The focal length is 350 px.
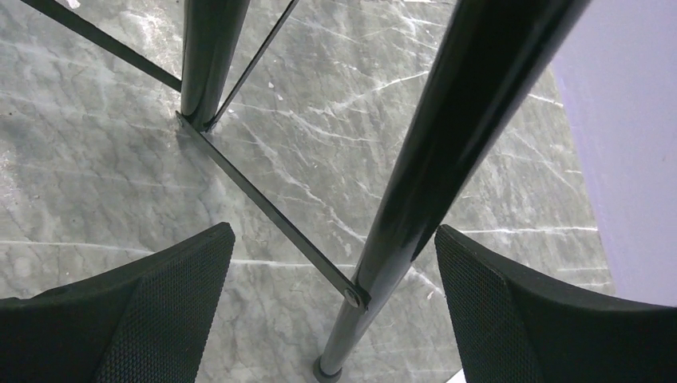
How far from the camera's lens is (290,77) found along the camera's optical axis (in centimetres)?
25.8

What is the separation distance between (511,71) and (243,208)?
0.642ft

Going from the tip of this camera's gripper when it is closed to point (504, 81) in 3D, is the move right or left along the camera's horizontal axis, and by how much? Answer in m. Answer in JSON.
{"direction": "right", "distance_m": 0.036}

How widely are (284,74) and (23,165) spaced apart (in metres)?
0.16

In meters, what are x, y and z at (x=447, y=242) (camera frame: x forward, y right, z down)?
(0.133, 0.039, 0.020)

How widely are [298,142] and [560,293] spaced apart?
20.3 centimetres

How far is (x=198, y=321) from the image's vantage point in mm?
117

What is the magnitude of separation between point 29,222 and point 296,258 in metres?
0.15

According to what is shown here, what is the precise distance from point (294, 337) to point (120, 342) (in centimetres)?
17.0

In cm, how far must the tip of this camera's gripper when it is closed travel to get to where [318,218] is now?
10.3

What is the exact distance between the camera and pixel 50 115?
0.625ft

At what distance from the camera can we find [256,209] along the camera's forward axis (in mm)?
233

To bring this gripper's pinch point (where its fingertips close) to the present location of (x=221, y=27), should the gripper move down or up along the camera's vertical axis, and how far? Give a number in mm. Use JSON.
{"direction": "up", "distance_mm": 88}

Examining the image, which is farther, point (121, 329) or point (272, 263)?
point (272, 263)

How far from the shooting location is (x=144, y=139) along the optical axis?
0.21m

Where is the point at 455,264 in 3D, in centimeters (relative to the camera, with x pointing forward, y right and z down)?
(12.2, 3.9, 2.6)

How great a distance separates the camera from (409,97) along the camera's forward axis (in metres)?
0.30

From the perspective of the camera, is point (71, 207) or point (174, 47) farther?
point (174, 47)

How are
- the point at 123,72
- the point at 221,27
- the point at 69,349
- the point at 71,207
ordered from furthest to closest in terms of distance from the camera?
the point at 123,72, the point at 71,207, the point at 221,27, the point at 69,349

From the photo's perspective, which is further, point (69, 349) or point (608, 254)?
point (608, 254)

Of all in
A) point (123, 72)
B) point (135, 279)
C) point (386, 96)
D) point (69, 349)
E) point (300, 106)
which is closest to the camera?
point (69, 349)

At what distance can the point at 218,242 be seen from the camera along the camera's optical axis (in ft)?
0.44

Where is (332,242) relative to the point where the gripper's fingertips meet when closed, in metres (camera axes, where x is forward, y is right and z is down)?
(0.105, -0.003, 0.020)

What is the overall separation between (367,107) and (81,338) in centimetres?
24.8

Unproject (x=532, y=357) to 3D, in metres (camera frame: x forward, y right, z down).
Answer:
(0.072, 0.040, 0.035)

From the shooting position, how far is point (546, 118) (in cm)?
38.7

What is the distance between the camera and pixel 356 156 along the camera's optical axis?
27.3cm
